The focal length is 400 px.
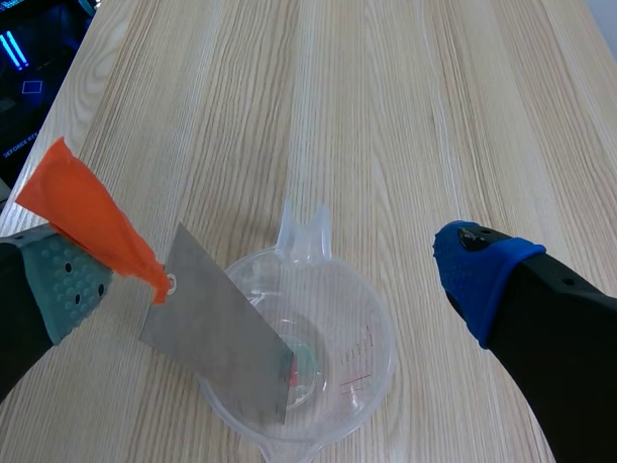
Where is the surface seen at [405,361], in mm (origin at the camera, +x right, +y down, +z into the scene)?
(68, 90, 275)

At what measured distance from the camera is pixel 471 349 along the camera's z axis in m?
0.285

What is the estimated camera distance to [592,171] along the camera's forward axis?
38.3cm

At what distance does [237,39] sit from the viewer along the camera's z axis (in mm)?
404

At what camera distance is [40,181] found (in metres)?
0.079

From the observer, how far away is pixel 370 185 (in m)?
0.342

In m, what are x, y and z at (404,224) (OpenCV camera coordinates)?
(0.079, -0.005, 0.328)

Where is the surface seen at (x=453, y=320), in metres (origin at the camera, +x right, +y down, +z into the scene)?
(0.108, 0.067, 0.293)

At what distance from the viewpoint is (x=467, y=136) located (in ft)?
1.258

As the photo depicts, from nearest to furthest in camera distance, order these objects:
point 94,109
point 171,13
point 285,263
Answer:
point 285,263, point 94,109, point 171,13

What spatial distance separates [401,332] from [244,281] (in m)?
0.133

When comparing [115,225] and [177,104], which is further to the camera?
[177,104]

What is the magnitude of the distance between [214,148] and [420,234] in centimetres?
18.8

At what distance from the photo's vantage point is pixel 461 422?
0.855 ft

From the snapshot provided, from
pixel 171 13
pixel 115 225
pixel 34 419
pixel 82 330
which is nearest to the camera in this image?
pixel 115 225

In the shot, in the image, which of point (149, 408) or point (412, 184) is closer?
point (149, 408)

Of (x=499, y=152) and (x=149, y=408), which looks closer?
(x=149, y=408)

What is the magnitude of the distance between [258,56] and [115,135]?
162 mm

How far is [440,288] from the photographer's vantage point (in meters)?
0.304

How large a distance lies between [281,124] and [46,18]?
903 mm

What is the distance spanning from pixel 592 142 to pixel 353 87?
25.6cm

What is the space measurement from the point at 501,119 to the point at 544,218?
11.6cm

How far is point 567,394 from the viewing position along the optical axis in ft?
0.237
